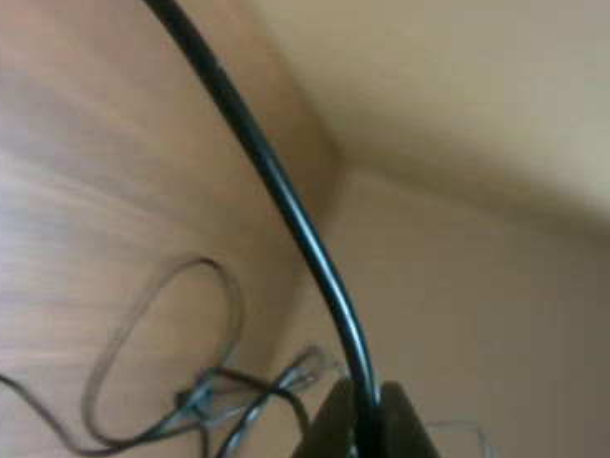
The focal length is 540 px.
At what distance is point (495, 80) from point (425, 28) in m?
0.100

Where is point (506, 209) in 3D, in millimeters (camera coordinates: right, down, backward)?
(398, -39, -1019)

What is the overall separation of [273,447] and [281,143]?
613 mm

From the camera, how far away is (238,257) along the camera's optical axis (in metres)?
0.779

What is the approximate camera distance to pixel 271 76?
27.42 inches

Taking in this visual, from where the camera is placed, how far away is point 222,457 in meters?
0.988

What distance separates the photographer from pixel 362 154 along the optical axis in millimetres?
1035

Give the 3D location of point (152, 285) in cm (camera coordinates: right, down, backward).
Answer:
(-16.0, 6.0, -59.8)

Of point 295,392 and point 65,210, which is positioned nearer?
point 65,210

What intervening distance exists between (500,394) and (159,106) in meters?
0.797

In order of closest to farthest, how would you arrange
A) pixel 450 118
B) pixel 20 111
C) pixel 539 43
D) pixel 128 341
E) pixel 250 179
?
1. pixel 20 111
2. pixel 539 43
3. pixel 128 341
4. pixel 450 118
5. pixel 250 179

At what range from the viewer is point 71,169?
43.9 cm

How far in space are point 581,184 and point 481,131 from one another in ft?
0.621

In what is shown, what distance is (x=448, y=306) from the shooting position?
1.023m

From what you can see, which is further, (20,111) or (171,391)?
(171,391)

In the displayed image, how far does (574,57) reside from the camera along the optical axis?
0.432 m

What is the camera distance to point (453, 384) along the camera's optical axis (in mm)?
996

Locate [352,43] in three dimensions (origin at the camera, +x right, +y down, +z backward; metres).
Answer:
(0.053, -0.203, -0.581)

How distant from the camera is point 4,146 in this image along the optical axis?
37.8 centimetres

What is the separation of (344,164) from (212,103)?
22.07 inches

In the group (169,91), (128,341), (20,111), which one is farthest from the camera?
(128,341)

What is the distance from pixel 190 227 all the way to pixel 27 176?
0.241 meters

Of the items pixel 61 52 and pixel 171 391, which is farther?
pixel 171 391
